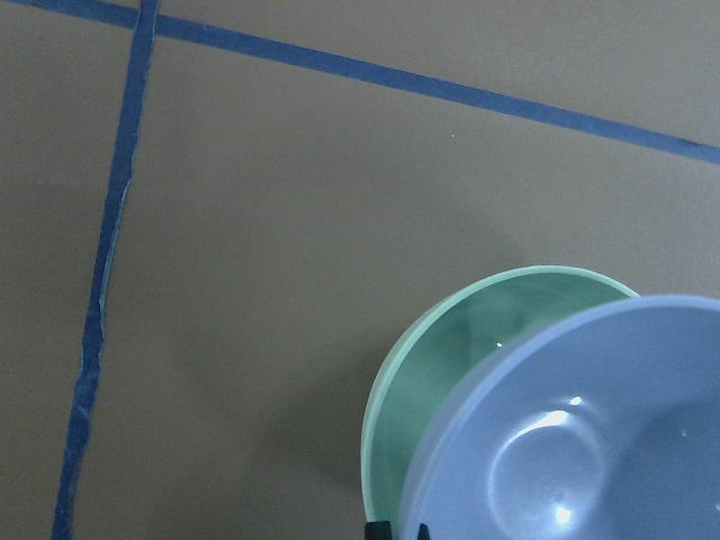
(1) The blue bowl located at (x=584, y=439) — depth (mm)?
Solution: 208 millimeters, roughly.
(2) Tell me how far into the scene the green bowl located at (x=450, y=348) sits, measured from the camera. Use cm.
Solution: 24.9 centimeters from the camera.
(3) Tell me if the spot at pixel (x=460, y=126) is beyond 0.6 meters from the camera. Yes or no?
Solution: No
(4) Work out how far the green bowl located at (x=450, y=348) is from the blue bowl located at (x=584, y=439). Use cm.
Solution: Approximately 6.9 centimeters.
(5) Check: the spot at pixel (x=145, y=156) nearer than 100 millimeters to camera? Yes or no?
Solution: No
